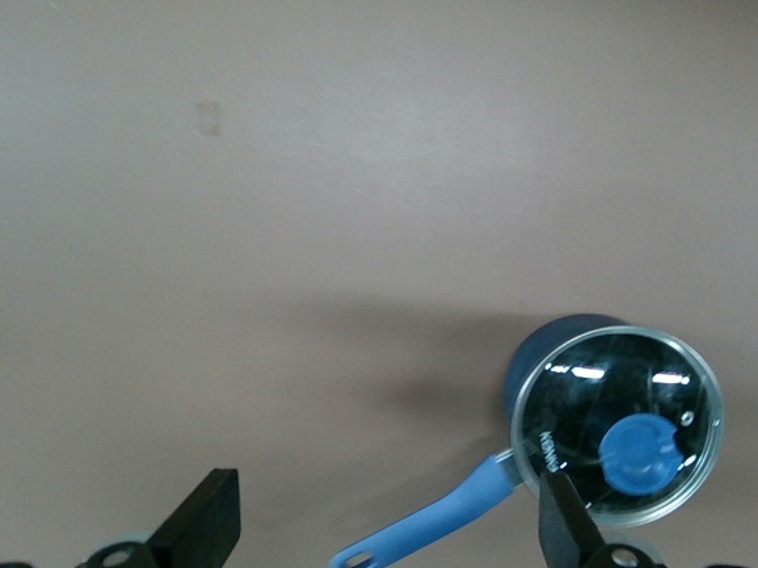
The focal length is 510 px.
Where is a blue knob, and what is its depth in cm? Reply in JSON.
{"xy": [643, 459], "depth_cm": 36.9}
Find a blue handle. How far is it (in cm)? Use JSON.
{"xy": [488, 486], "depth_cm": 42.5}
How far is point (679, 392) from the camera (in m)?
0.41
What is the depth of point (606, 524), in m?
0.43
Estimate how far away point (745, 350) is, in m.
0.49
